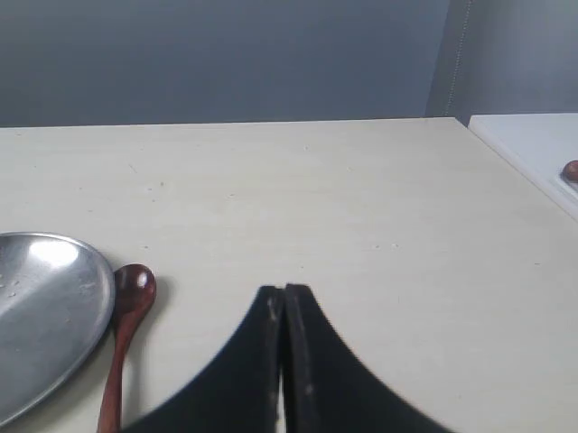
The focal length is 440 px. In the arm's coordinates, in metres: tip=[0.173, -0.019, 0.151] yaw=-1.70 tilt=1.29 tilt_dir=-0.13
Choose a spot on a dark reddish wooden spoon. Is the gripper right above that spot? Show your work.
Dark reddish wooden spoon: pixel (135, 281)
Going straight down, the gripper lands: below the picture
Offset right in the picture: about -0.119 m
Offset up in the picture: about 0.172 m
Picture right, in the arm's axes = (cos(yaw), sin(yaw)) = (cos(-1.70), sin(-1.70)) = (-0.129, -0.992)
Picture up, in the arm's axes = (-sin(yaw), cos(yaw)) = (0.992, -0.129)
Move = offset right * picture right + offset up * picture up = -0.119 * (-0.129, -0.992) + 0.172 * (0.992, -0.129) = (0.186, 0.096) m
Goal = tip + move = (0.173, -0.019) + (0.186, 0.096) = (0.359, 0.077) m
Length of the move = sqrt(0.186^2 + 0.096^2) = 0.209 m
Lined up (within 0.02 m)? 0.209 >= 0.02, so no
